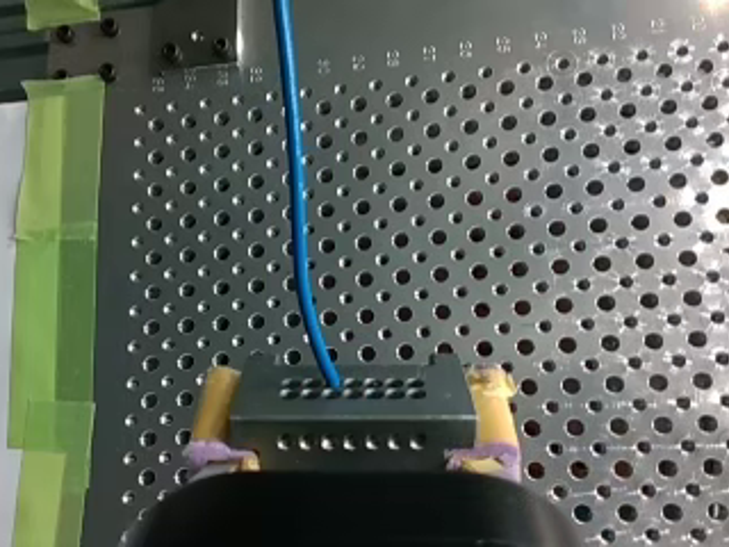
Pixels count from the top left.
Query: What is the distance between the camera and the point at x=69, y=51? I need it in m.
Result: 0.421 m
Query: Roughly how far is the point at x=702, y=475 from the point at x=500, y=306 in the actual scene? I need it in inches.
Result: 4.8 in
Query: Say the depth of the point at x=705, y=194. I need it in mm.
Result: 350 mm
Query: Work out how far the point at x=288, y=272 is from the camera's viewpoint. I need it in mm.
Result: 372 mm
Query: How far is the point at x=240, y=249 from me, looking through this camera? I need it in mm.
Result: 378 mm
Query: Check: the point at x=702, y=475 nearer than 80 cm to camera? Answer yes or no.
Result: yes
